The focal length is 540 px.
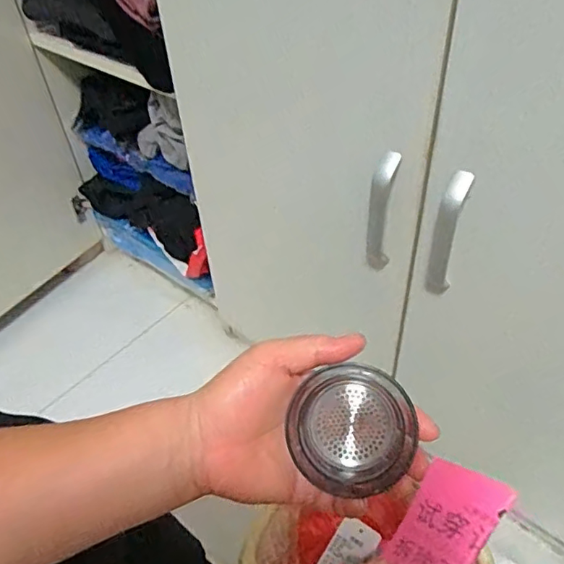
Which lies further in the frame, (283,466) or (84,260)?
(84,260)

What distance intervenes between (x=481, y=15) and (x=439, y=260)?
21.8 cm

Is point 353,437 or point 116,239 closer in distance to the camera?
point 353,437

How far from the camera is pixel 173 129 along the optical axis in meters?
0.745

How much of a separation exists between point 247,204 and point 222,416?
1.903ft

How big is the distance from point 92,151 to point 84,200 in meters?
0.100

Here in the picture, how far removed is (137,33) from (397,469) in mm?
708

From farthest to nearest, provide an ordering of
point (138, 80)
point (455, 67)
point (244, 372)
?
point (138, 80), point (455, 67), point (244, 372)

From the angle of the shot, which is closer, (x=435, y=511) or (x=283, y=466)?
(x=435, y=511)

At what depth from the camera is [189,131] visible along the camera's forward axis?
73.7 centimetres

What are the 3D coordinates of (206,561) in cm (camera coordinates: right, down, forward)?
(-8.7, 32.2, 62.5)

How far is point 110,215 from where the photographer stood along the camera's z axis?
105.2 cm

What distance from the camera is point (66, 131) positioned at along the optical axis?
957mm

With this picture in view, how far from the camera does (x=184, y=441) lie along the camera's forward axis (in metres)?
0.306

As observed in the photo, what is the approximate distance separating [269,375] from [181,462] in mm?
69

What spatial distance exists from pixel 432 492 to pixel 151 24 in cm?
58.8

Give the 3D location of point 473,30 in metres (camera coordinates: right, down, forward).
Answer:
(0.145, -0.191, 0.412)

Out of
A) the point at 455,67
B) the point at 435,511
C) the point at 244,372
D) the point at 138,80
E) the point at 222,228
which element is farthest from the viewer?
the point at 222,228

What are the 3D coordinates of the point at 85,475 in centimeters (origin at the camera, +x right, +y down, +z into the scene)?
(-10.6, 10.5, 29.4)

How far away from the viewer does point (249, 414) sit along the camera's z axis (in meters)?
0.313

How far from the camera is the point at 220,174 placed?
0.810m

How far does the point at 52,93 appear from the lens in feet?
3.004

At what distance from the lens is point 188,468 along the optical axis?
0.306m
